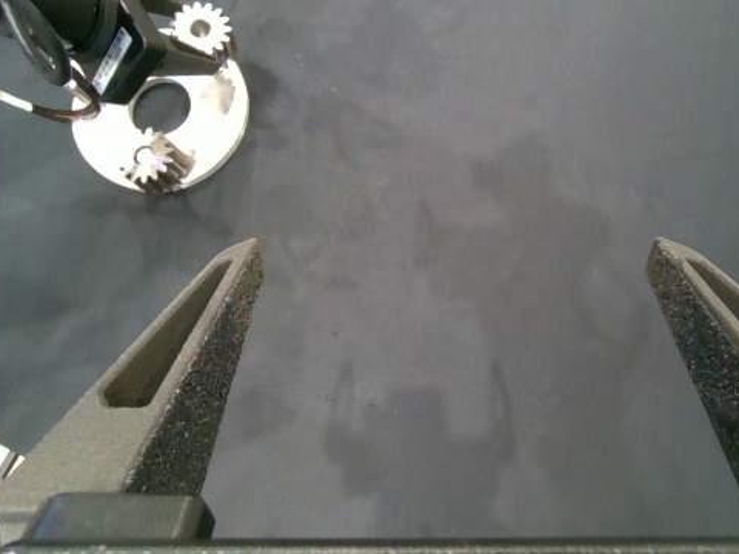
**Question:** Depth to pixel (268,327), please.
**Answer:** Close to 14.7 in.

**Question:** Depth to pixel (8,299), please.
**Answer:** Close to 15.6 in.

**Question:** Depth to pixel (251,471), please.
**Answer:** Close to 14.0 in.

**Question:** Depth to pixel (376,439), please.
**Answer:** Close to 13.9 in.

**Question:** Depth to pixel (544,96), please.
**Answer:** Close to 15.3 in.

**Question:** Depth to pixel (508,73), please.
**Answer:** Close to 15.5 in.

